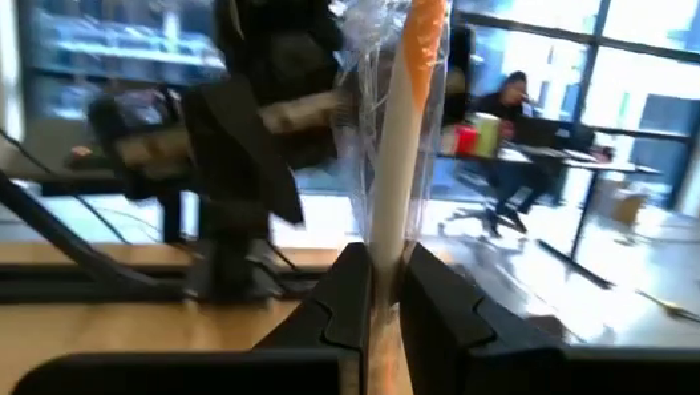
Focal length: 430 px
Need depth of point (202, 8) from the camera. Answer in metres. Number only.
3.10
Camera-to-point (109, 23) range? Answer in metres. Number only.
3.00
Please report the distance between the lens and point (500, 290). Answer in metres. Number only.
2.59
